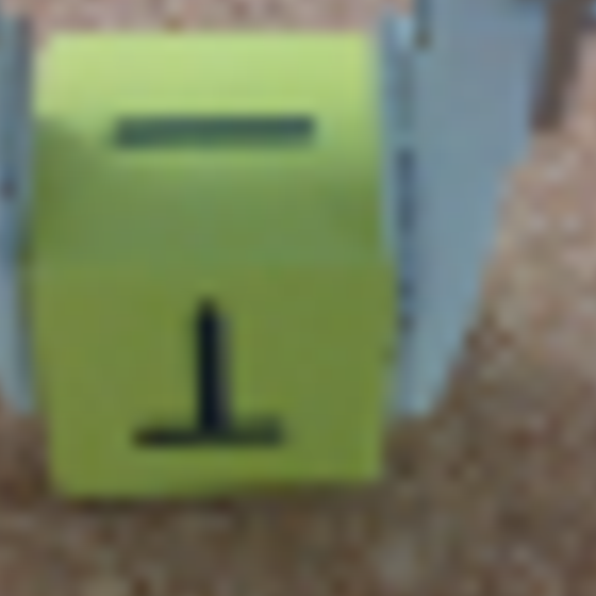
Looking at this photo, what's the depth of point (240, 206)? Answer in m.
0.165
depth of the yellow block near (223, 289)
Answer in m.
0.165
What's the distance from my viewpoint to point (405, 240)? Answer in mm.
172
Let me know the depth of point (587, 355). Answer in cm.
20.0
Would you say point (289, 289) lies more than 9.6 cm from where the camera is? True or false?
true
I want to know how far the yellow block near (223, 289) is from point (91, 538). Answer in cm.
3.6
